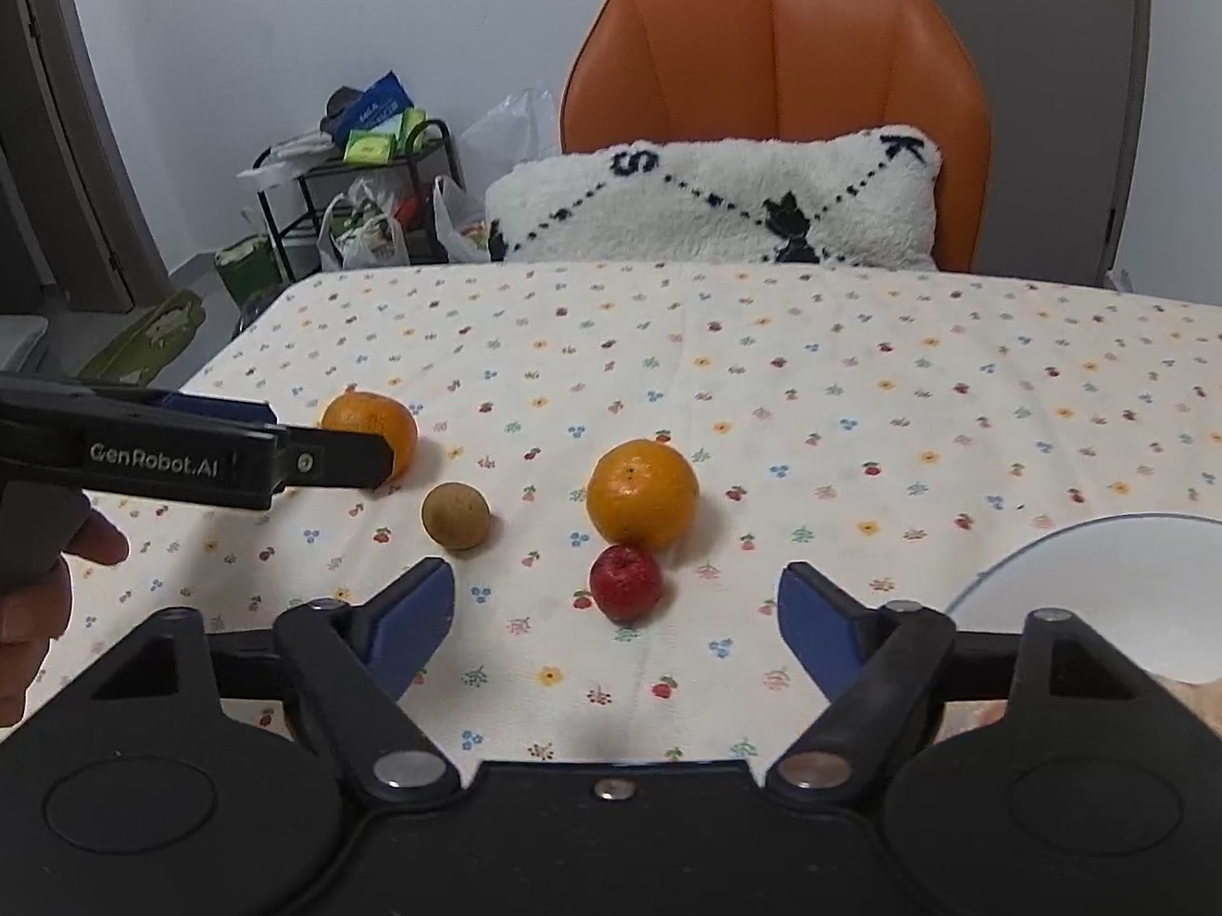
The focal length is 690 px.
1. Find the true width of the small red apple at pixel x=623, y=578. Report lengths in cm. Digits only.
2.5
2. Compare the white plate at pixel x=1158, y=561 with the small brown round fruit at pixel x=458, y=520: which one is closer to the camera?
white plate
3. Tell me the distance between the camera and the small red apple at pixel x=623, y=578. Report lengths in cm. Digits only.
21.8
